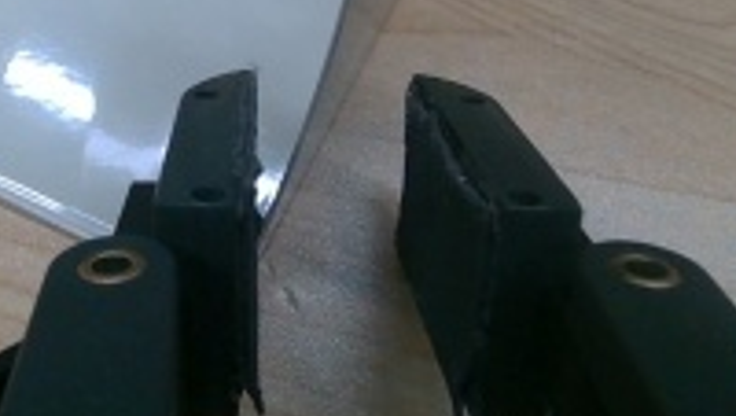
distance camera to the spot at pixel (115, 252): 6.9 cm
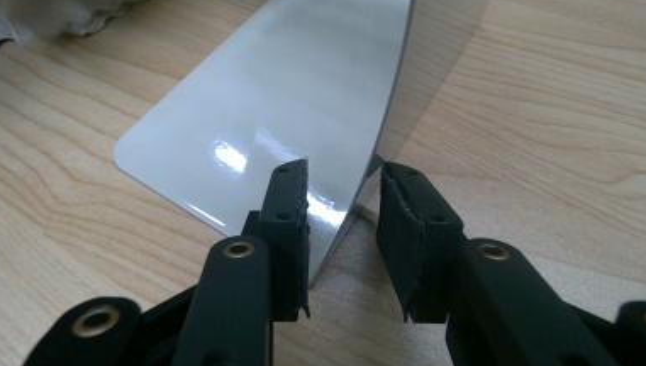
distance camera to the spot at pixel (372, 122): 13.2 cm
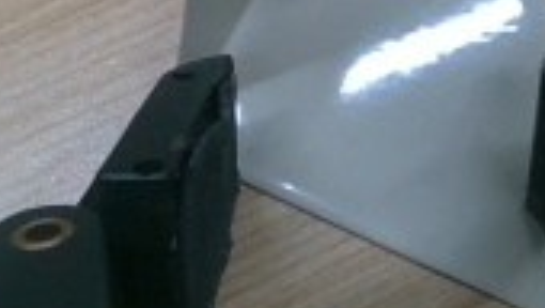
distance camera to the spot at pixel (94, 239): 6.8 cm
